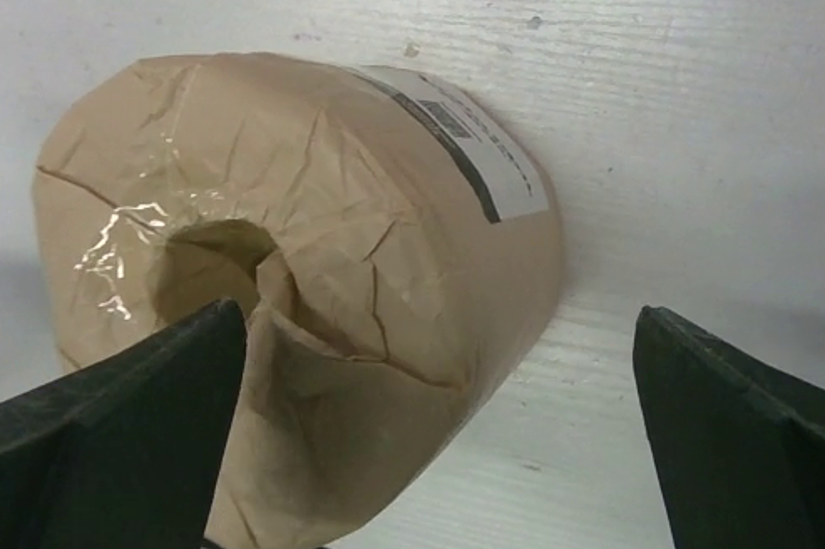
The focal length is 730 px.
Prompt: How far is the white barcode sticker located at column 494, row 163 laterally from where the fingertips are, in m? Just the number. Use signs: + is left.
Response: -0.014

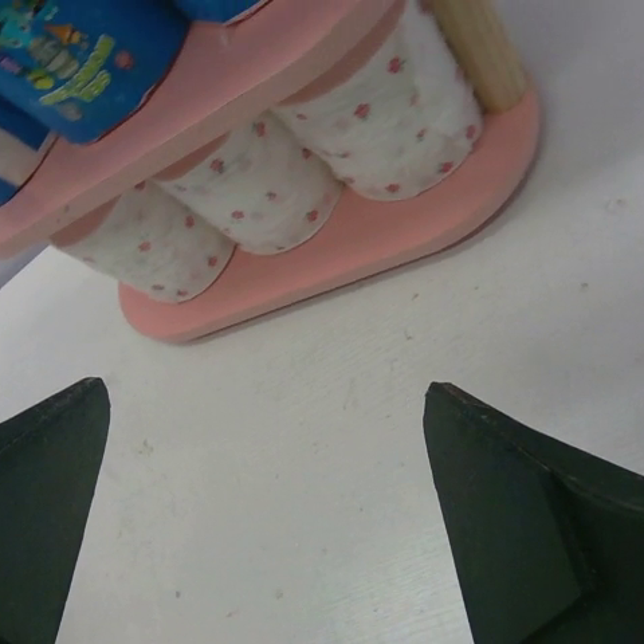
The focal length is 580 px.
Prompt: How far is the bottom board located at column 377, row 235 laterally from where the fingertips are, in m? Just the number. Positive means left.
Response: -0.074

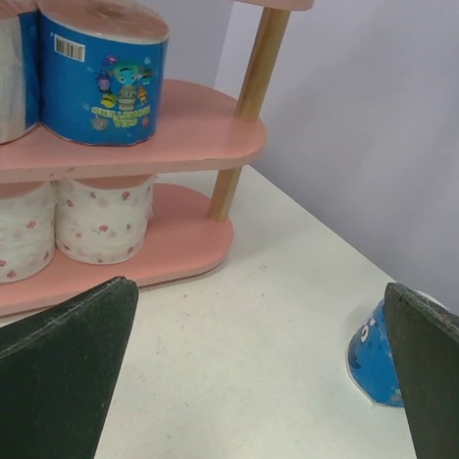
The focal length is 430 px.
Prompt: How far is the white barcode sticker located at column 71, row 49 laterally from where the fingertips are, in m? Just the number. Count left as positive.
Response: 0.156

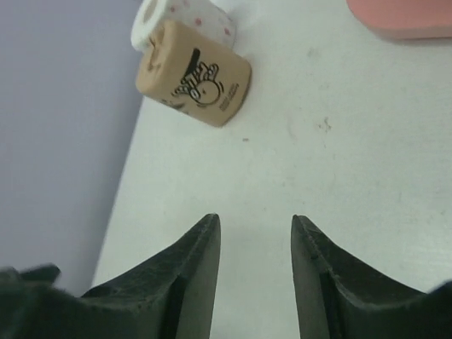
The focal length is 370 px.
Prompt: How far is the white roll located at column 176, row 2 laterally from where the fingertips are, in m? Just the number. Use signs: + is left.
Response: 0.111

